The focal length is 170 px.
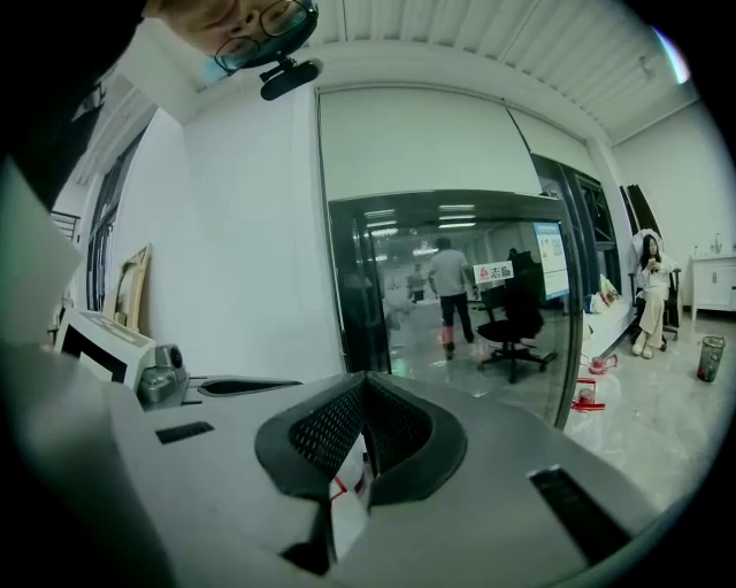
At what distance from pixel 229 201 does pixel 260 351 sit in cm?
73.1

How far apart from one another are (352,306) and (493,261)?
0.179m

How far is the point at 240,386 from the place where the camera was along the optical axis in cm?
12.9

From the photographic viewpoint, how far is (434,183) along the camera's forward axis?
0.965m

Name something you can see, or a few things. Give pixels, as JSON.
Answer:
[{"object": "reflective glass door", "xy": [459, 300]}]

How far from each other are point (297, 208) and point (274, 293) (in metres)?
0.432

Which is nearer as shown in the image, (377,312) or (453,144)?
(377,312)

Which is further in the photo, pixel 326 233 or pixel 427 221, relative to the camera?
pixel 326 233

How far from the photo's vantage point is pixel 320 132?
946mm

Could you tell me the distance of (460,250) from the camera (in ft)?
0.608

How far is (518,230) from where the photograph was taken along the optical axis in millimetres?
184

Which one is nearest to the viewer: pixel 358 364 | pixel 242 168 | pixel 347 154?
pixel 358 364

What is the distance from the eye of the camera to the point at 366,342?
182mm

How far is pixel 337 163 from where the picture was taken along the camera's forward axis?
37.27 inches

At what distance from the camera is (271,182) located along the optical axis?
0.775m

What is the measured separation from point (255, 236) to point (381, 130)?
1.096 metres

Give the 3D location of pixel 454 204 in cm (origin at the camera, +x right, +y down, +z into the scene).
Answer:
(10.2, -10.3, 18.2)

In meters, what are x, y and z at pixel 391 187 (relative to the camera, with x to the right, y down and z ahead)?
(0.136, -0.625, 0.956)
